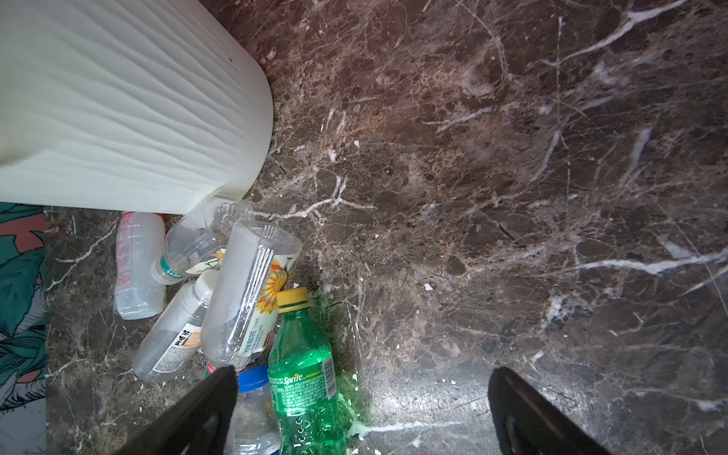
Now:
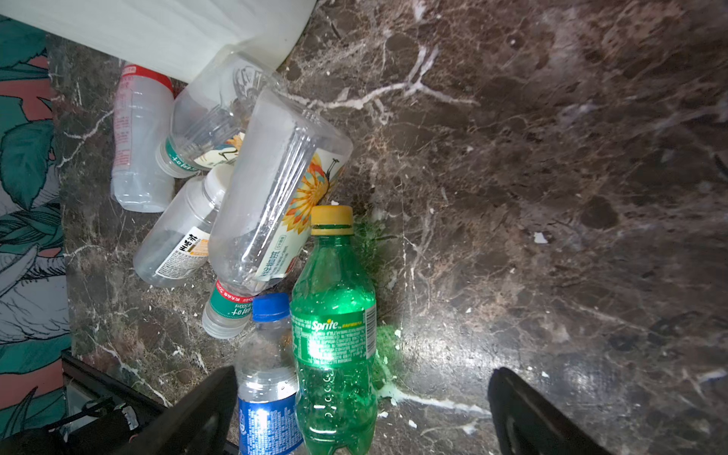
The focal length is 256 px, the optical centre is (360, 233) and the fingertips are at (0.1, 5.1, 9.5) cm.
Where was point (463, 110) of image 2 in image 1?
[368, 212]
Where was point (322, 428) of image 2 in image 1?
out of view
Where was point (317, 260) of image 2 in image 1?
[284, 331]
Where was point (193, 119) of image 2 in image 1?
[185, 242]
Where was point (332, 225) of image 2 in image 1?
[292, 303]
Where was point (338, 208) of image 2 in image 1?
[295, 290]
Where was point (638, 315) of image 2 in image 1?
[492, 326]
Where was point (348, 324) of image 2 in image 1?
[310, 374]
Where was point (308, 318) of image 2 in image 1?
[280, 376]
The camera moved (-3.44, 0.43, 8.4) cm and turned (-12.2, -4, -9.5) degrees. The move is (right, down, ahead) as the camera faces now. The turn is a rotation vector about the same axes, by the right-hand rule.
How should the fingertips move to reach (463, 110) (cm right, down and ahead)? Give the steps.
Match in image 1: (368, 212)
Lens distortion: small
Without the rotation = (368, 212) rotated by (12.2, 4, 9.5) degrees = (395, 158)
Disparity in x = 395 − 463 = -68 px
Pixels from centre = 395 − 360 = 35 px
Depth = (focal length × move right − pixels from centre × move ahead) ÷ disparity = (256 × (-3.44) − 35 × 8.4) ÷ (-68) = (-880.64 − 294) ÷ (-68) = -1174.64 ÷ (-68) = 17.3 cm
Right of the camera ≈ 7.0 cm
Down from the camera ≈ -7.8 cm
From the fingertips = (right, down, depth) − fingertips = (7.0, -7.8, 17.3) − (0.1, 5.1, 9.5) = (6.9, -12.9, 7.8) cm
Between the fingers? no
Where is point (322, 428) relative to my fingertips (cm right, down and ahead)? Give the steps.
Match in image 1: out of view, so can't triangulate
Estimated depth ≈ 16.3 cm
Right of the camera ≈ -2.4 cm
Down from the camera ≈ 11.6 cm
From the fingertips = (right, down, depth) − fingertips = (-2.4, 11.6, 16.3) − (0.1, 5.1, 9.5) = (-2.5, 6.5, 6.8) cm
Between the fingers? no
